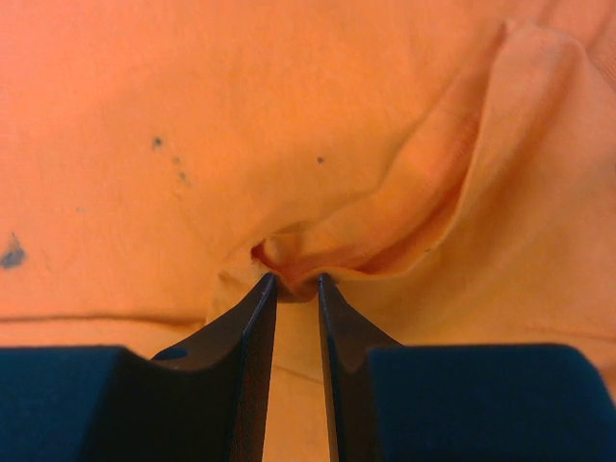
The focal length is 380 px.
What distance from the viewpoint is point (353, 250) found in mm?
152

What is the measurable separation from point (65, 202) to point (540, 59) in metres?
0.212

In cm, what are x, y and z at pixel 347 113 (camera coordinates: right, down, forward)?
(1.5, -4.8, 15.2)

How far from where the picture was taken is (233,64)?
15.9 centimetres

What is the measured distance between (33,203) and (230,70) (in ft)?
0.412

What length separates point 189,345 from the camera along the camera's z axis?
3.22 inches

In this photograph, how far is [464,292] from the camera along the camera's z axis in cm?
14.8

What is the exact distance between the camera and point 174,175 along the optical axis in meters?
0.173

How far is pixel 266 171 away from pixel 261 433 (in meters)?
0.100

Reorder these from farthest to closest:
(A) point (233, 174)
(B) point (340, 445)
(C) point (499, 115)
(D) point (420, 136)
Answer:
(A) point (233, 174) → (D) point (420, 136) → (C) point (499, 115) → (B) point (340, 445)

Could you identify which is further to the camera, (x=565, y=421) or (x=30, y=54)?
(x=30, y=54)

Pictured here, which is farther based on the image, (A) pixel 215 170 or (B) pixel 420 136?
(A) pixel 215 170

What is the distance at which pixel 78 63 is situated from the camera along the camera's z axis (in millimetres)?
174

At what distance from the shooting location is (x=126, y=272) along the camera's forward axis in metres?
0.187

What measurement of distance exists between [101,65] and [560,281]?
21.7 centimetres

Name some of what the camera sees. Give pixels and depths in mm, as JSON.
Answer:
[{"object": "orange t-shirt", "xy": [192, 115], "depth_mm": 166}]

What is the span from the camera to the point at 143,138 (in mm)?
173

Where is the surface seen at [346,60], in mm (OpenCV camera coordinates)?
(14, -68, 149)
